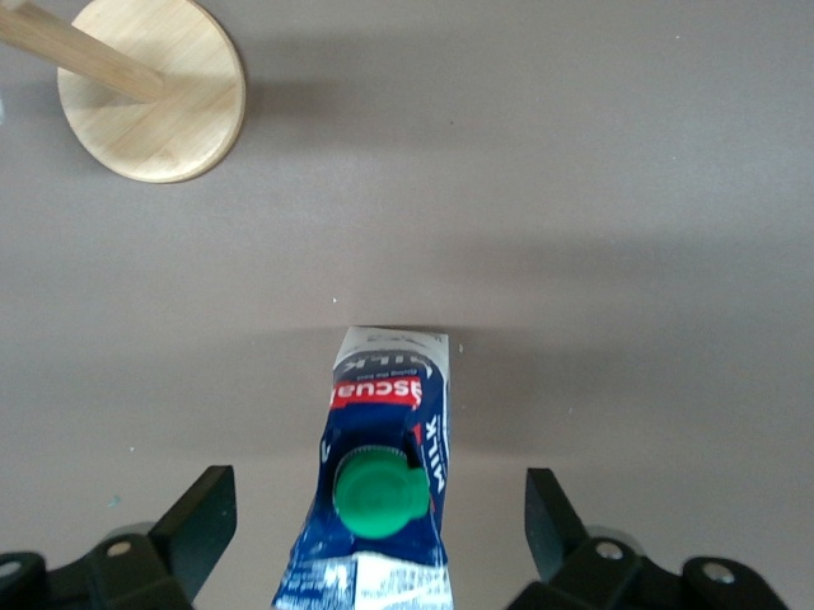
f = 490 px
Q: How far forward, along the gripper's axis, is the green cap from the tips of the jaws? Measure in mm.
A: In the gripper's forward direction, the gap from the tips to the green cap measures 17 mm.
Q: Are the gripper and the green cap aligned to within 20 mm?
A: Yes.
